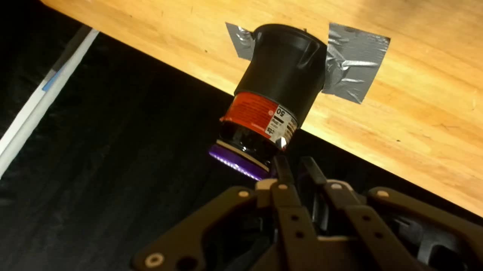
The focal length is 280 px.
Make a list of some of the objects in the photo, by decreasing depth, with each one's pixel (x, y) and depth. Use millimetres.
white strip: [29, 117]; 822 mm
silver duct tape: [355, 56]; 250 mm

